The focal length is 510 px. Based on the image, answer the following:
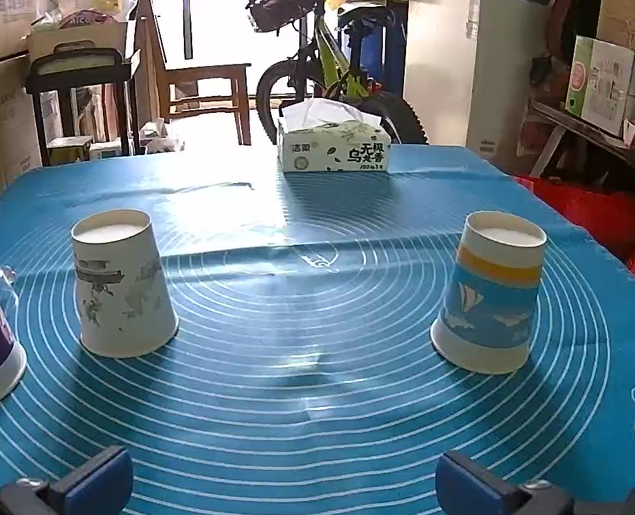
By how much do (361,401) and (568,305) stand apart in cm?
21.5

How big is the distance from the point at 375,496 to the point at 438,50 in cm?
177.4

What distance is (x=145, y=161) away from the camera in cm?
66.2

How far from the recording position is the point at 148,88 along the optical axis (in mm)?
1947

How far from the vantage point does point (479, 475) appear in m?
0.111

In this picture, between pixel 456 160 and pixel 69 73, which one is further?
pixel 69 73

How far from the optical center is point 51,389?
272 mm

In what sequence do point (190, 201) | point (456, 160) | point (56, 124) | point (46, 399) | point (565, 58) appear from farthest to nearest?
point (565, 58) → point (56, 124) → point (456, 160) → point (190, 201) → point (46, 399)

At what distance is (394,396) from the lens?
0.281 meters

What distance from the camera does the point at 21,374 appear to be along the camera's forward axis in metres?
0.278

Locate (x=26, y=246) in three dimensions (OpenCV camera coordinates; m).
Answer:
(-0.284, -0.019, 0.443)

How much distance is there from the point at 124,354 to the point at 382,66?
2.153m

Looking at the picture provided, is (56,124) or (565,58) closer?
(56,124)

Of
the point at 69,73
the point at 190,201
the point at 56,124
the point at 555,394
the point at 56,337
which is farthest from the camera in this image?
the point at 56,124

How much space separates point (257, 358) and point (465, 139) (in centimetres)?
144.5

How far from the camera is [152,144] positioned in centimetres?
177.5

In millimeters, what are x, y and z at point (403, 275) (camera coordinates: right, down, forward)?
(69, 14, 410)

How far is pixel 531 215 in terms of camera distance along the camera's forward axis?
54.7 centimetres

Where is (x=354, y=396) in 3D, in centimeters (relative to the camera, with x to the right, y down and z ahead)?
(2.2, 7.9, 28.1)

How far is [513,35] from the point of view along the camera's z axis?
140.1 centimetres

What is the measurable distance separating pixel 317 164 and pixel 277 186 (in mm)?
70

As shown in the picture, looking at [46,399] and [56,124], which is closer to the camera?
[46,399]

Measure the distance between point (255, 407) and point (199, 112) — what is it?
242.3 cm
